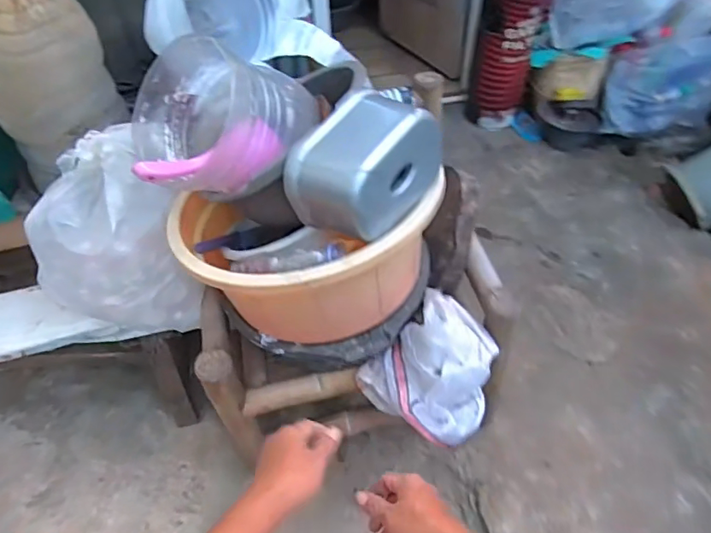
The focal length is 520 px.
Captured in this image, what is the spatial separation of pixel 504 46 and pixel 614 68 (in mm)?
487

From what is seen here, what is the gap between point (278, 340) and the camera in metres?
0.989

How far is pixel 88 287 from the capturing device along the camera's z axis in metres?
1.002

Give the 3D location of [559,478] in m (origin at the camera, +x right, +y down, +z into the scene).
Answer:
(0.519, 0.539, 1.395)

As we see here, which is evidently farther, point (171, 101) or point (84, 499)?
point (84, 499)

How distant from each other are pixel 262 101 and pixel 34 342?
2.599 feet

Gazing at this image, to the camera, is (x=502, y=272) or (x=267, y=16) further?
(x=502, y=272)

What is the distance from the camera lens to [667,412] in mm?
1464

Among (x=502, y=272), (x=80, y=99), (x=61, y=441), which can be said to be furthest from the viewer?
(x=502, y=272)

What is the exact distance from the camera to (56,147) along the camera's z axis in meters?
1.073

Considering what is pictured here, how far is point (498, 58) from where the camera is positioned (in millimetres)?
1979

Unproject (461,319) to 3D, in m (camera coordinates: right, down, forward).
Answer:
(0.214, 0.103, 1.073)

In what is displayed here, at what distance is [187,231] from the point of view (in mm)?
962

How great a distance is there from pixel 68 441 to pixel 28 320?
0.412 metres

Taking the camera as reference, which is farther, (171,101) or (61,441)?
(61,441)

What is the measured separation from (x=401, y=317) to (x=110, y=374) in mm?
971

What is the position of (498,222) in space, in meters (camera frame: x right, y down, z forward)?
(0.520, -0.167, 1.912)

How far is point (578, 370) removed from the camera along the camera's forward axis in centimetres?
147.9

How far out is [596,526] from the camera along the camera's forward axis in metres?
1.277

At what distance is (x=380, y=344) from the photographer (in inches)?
38.35

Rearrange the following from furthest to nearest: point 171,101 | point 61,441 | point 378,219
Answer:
1. point 61,441
2. point 171,101
3. point 378,219

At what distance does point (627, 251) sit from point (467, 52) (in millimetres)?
1089

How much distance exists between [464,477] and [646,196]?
1.333m
